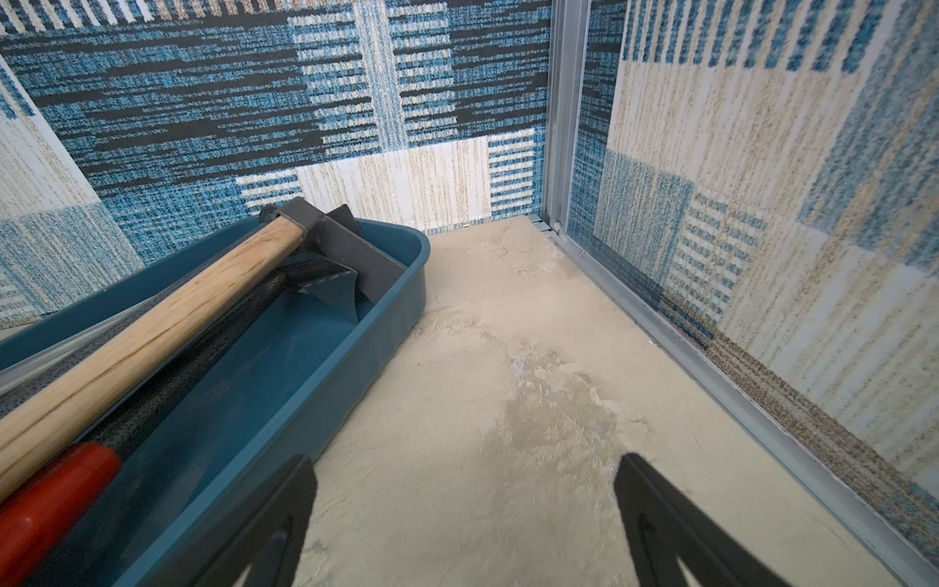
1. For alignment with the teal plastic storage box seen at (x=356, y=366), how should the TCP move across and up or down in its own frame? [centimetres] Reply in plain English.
To line the gripper up with the teal plastic storage box seen at (x=356, y=366) in its own frame, it should move 7.5 centimetres left and 5.5 centimetres down.
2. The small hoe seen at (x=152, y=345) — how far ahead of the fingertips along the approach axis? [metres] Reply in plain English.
The fingertips would draw level with the small hoe seen at (x=152, y=345) after a forward move of 0.082 metres.
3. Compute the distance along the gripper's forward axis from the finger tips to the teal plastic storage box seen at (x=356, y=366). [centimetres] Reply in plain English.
Along where the gripper points, the separation between its tips and the teal plastic storage box seen at (x=356, y=366) is 11.7 centimetres.
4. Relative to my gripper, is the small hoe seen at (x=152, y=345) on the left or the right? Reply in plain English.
Relative to the end effector, the small hoe seen at (x=152, y=345) falls on the left.
